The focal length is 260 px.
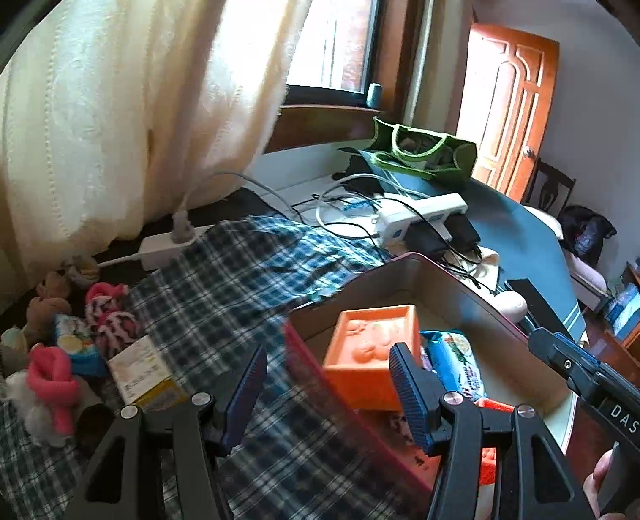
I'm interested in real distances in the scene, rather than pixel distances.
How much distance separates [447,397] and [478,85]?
2295mm

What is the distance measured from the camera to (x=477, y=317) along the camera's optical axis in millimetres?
227

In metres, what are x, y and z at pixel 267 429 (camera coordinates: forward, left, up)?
(0.165, 0.042, -0.128)

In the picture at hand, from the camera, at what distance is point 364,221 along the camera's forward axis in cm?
49.3

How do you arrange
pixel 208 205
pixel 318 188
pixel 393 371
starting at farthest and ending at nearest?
pixel 318 188, pixel 208 205, pixel 393 371

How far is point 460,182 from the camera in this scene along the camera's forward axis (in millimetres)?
645

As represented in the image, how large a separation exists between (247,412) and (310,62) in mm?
911

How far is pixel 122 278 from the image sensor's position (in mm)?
273

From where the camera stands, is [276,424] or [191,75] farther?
[191,75]

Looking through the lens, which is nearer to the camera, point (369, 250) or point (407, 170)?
point (369, 250)

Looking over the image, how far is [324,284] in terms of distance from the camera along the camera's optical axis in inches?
11.72

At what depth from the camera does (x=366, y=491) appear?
128 millimetres

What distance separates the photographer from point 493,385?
199 millimetres

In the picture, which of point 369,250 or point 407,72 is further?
point 407,72

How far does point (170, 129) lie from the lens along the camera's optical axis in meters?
0.28

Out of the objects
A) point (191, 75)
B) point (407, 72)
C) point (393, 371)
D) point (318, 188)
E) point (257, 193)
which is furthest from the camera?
point (407, 72)

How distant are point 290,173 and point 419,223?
0.39 meters

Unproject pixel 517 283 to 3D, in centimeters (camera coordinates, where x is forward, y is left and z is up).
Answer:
(36.0, -34.8, -3.5)

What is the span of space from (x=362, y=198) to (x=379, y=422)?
479 mm

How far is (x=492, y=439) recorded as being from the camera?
0.175 ft

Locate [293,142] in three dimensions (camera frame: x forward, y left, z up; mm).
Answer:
(616, 68, 300)

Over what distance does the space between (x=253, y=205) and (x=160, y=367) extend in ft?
1.11

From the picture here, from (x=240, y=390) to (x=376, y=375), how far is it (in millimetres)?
86
